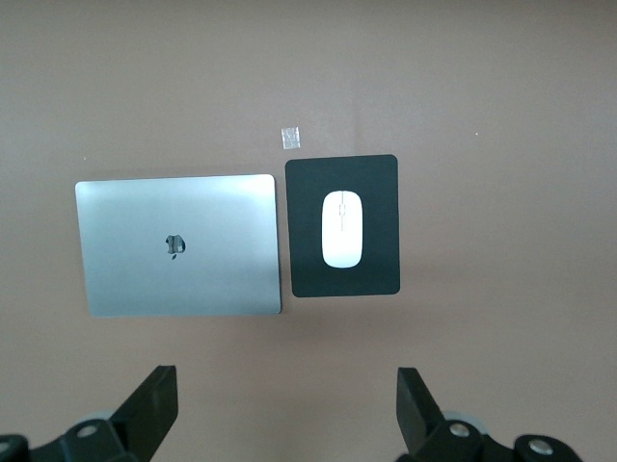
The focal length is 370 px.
How far back from the lens is the point at x=464, y=373, in inches?

Approximately 22.6 in.

Tell me which of the point at x=32, y=213 and the point at x=102, y=431 sits nearer to the lens.

The point at x=102, y=431 sits closer.

From the camera's point of view, is the point at x=384, y=184 more than 9.3 in away?

Yes

the depth at the point at x=547, y=423, in inches?

Roughly 22.7 in.

From this vantage point, how far off is the point at x=479, y=140, in inches?

Estimated at 20.8 in.

